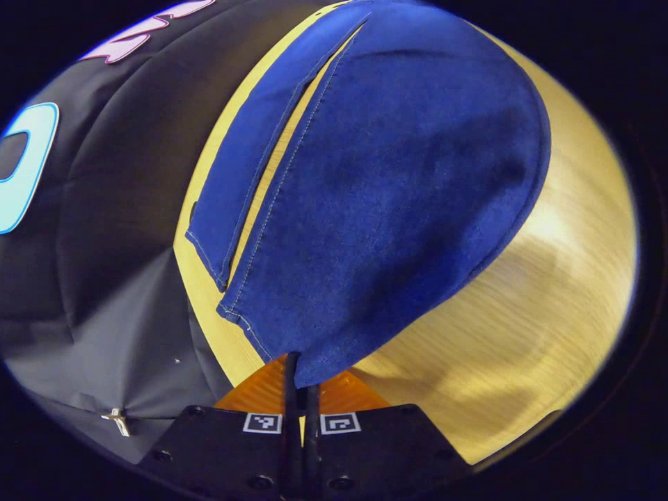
| sensor-to-blue jeans @ (388, 181) distance | 11.6 centimetres |
| distance to the surface at (206, 210) minus distance to the surface at (244, 241) | 8.4 centimetres |
| estimated depth of the surface at (386, 200) | 11.6 centimetres |
| the surface at (325, 269) depth (from camera) | 14.0 centimetres |
| 3D distance between the blue jeans @ (388, 181) and the surface at (386, 200) | 1.3 centimetres |
| the surface at (288, 348) ↔ the surface at (260, 107) distance | 32.8 centimetres |
| the surface at (397, 395) vs the surface at (260, 107) farther | the surface at (260, 107) |
